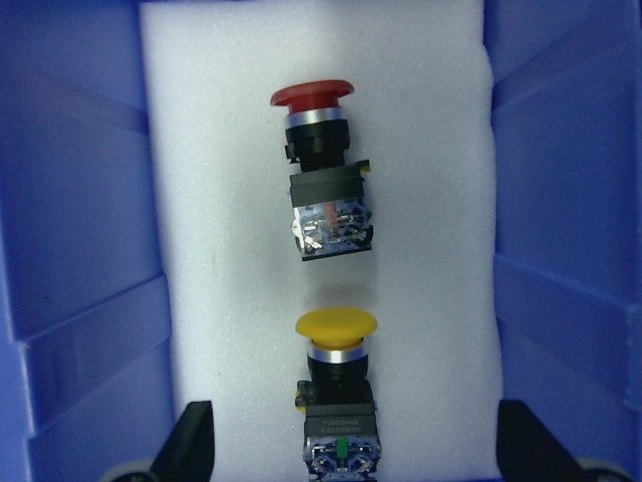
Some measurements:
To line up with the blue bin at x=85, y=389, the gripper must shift left.
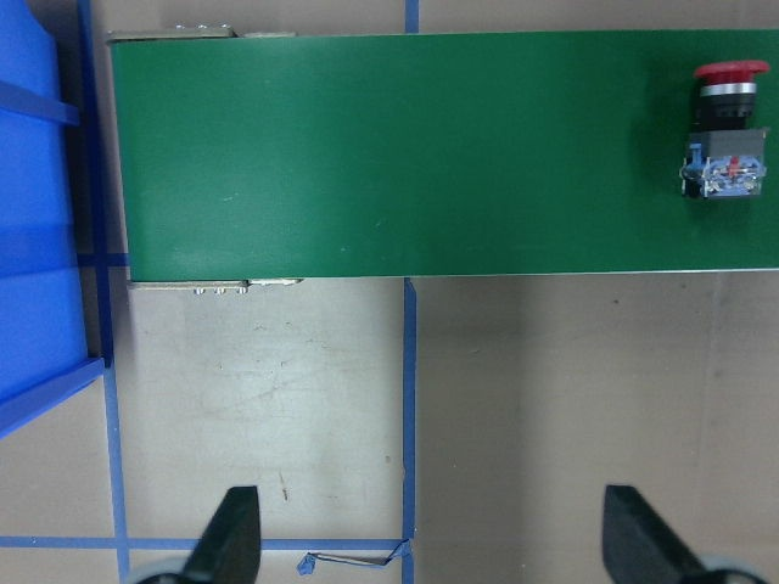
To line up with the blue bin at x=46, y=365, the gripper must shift left.
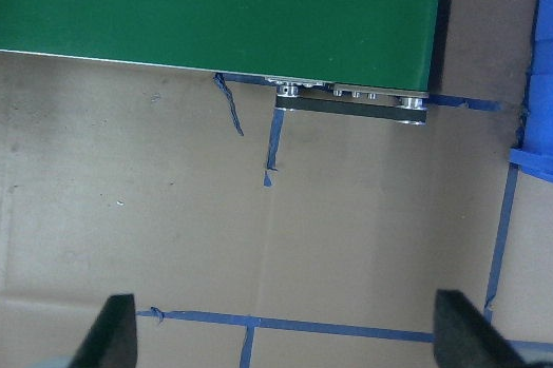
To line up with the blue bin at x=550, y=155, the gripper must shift right.
